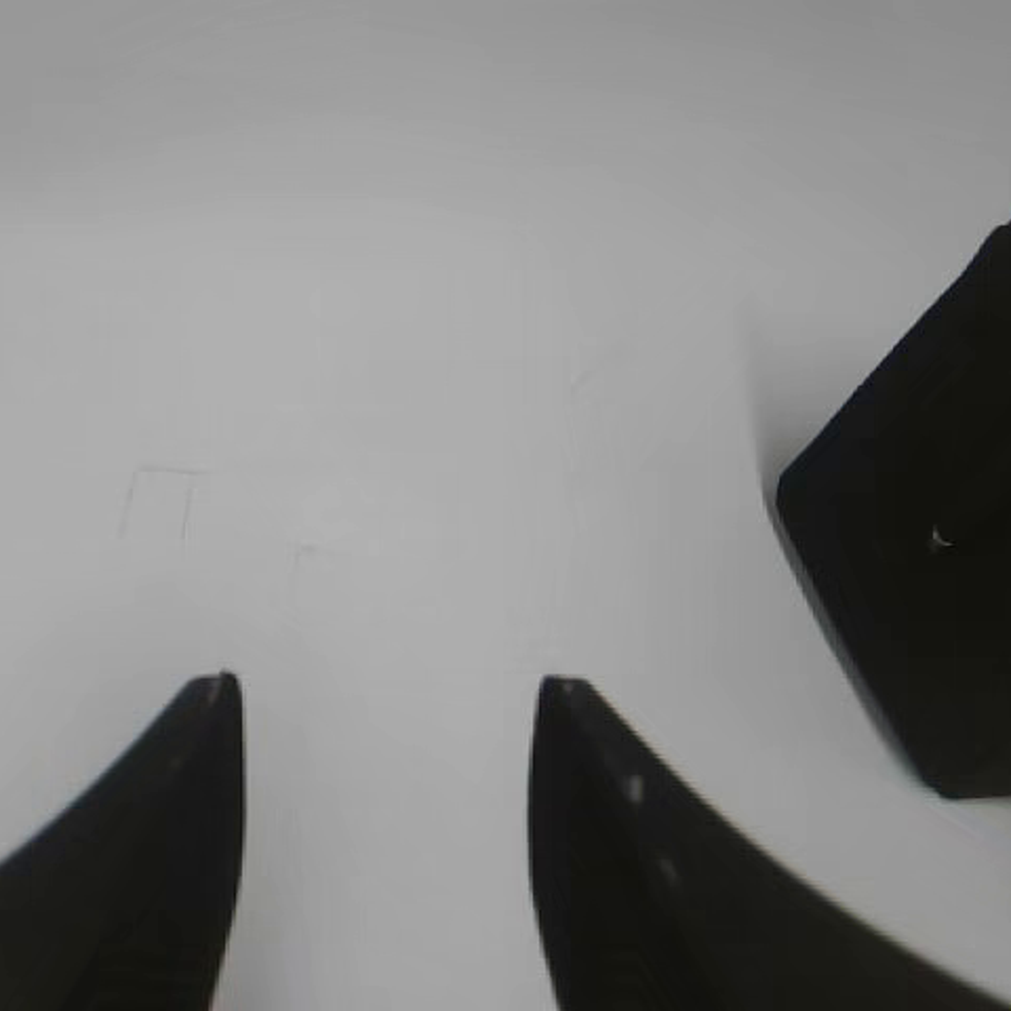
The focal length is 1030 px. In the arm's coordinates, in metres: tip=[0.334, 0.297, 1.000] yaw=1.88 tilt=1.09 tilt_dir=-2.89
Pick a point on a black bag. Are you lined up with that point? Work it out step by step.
Black bag: at (936, 548)
Spot straight below the gripper: below the picture
Error right in the picture ≈ 0.179 m
Error up in the picture ≈ 0.135 m
Picture right, in the arm's axes = (cos(yaw), sin(yaw)) = (cos(1.88), sin(1.88)) = (-0.304, 0.953)
Picture up, in the arm's axes = (-sin(yaw), cos(yaw)) = (-0.953, -0.304)
Move = error right × picture right + error up × picture up = 0.179 × (-0.304, 0.953) + 0.135 × (-0.953, -0.304) = (-0.183, 0.130) m
New position = tip + move = (0.334, 0.297) + (-0.183, 0.130) = (0.151, 0.427) m
Distance to move = √((-0.183)² + 0.130²) = 0.224 m
Lined up (within 0.02 m)? 0.224 ≥ 0.02, so no
